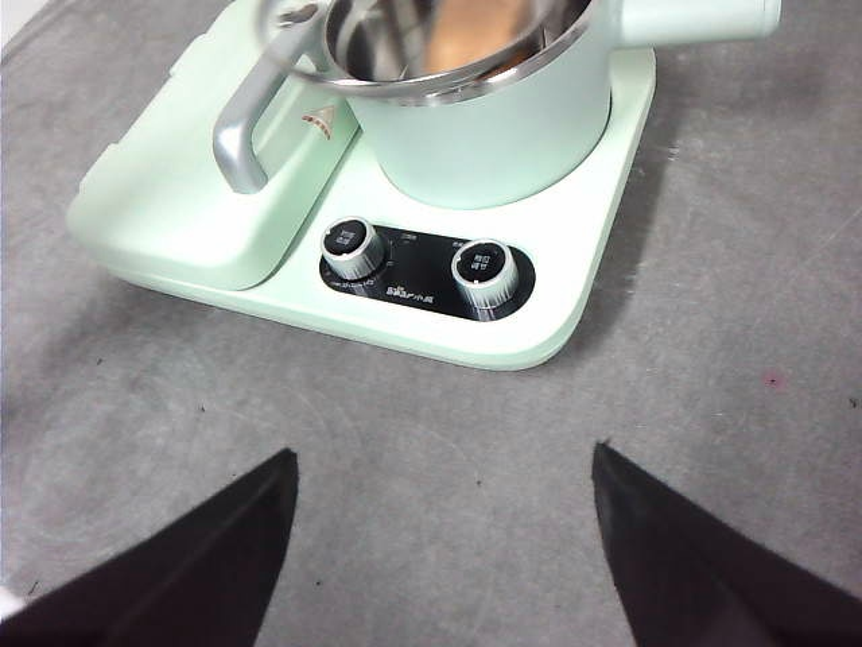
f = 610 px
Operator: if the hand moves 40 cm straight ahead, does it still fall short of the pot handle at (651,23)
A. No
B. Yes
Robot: A. No
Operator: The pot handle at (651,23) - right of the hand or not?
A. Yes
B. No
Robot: A. Yes
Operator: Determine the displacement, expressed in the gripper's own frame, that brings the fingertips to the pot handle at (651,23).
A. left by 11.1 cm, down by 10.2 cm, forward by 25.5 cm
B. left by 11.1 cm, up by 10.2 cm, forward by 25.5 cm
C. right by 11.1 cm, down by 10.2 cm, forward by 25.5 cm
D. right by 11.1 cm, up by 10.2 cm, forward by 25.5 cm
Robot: D. right by 11.1 cm, up by 10.2 cm, forward by 25.5 cm
